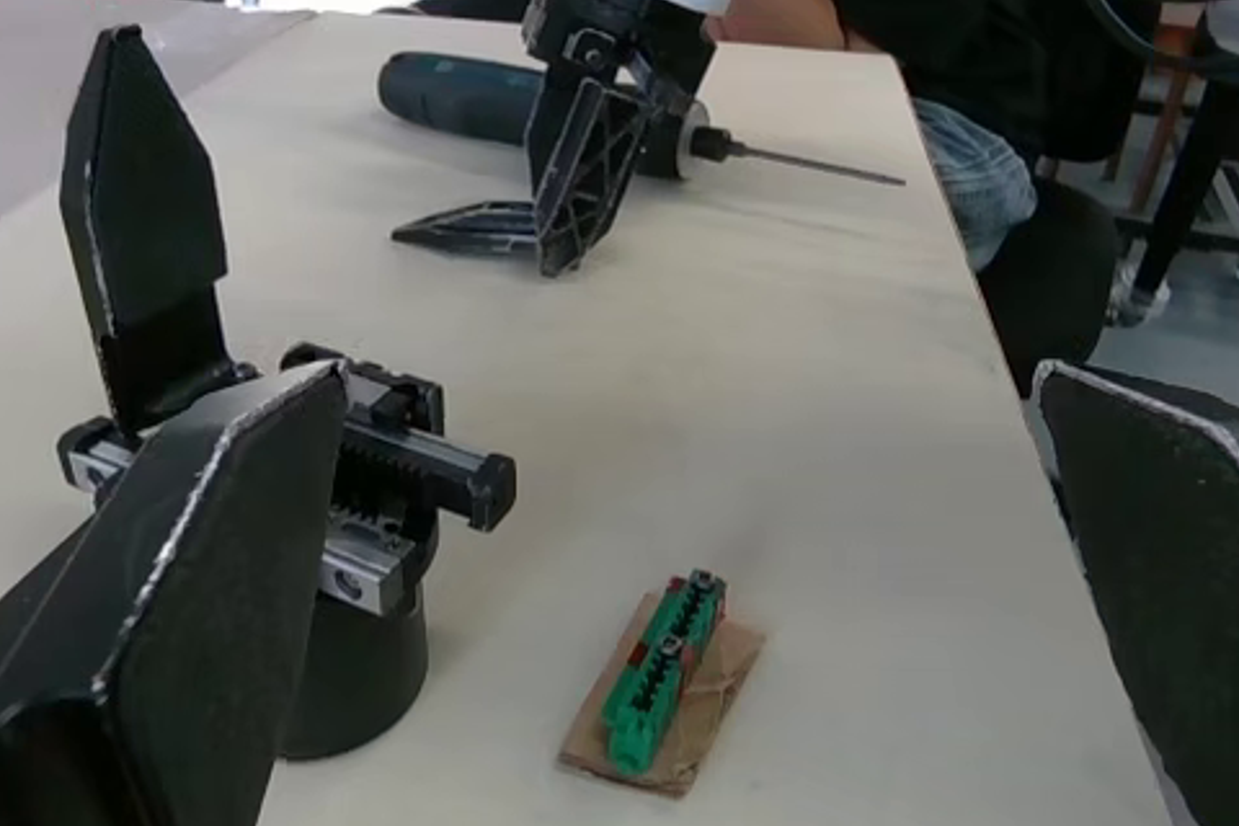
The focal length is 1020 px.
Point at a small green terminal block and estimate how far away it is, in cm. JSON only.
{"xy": [644, 703], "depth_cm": 21.0}
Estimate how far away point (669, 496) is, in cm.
28.5
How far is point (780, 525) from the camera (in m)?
0.276
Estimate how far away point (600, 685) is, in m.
0.226
